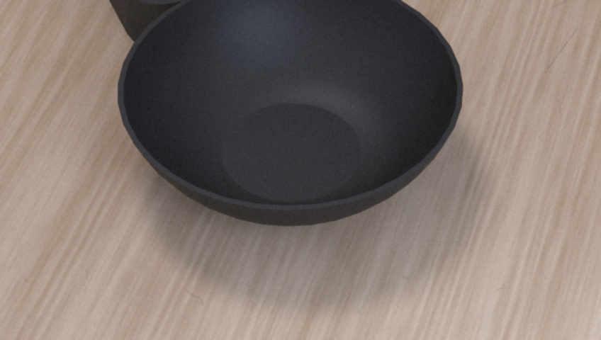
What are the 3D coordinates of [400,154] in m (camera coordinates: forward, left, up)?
(0.988, -0.052, 0.008)

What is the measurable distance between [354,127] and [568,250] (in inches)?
5.33

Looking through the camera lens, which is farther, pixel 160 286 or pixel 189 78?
pixel 189 78

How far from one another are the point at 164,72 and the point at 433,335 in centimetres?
20.7

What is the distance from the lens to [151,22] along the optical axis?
1.051m

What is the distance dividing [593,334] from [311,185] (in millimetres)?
166

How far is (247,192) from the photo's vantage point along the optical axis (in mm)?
982

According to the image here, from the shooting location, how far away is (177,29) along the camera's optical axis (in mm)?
1014

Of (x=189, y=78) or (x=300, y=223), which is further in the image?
(x=189, y=78)

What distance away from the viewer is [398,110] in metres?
1.008

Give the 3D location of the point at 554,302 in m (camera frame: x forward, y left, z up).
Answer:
(0.934, -0.124, -0.064)

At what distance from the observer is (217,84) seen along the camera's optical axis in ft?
3.366

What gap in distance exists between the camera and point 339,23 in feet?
3.386

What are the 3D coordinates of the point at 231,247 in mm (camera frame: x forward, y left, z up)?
(961, 35, -39)

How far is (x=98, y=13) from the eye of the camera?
1.088 metres

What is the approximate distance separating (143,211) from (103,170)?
3.7 cm

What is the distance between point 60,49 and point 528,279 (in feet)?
0.985

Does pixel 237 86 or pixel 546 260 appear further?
pixel 237 86

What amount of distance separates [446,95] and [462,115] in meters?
0.050

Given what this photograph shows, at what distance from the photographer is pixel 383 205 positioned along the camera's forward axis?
3.216ft

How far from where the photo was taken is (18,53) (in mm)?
1064
